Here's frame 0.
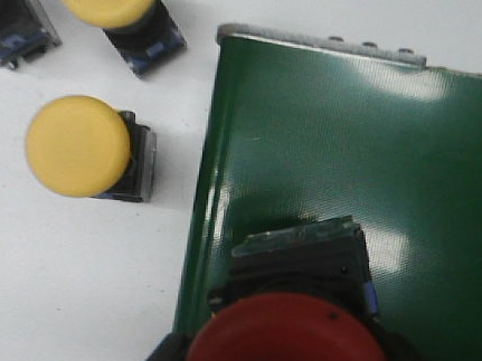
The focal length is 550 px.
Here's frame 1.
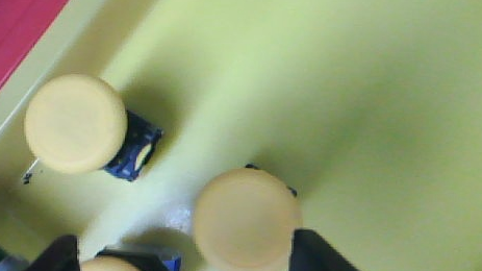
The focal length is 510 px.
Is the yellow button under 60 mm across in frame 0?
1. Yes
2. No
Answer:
1
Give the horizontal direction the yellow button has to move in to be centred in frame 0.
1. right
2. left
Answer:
1
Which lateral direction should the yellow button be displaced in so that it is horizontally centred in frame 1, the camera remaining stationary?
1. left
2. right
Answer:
2
